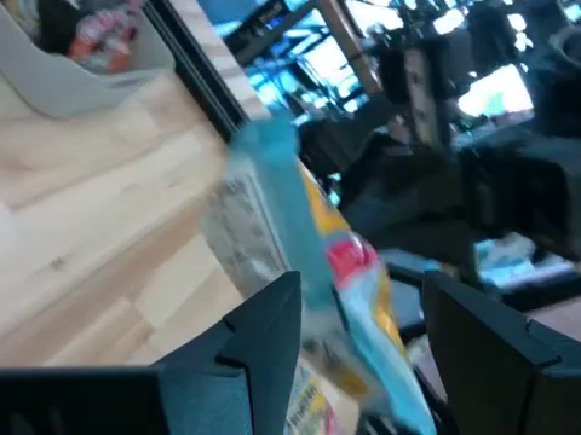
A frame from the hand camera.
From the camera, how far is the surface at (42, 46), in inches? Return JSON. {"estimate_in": 14.4}
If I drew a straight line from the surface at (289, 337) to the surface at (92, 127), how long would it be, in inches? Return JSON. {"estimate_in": 16.9}
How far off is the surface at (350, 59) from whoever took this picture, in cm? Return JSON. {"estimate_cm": 178.1}
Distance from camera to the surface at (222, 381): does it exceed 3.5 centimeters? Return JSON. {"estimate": true}
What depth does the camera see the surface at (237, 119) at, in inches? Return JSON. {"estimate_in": 25.6}
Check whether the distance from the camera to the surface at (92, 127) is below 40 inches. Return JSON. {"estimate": true}
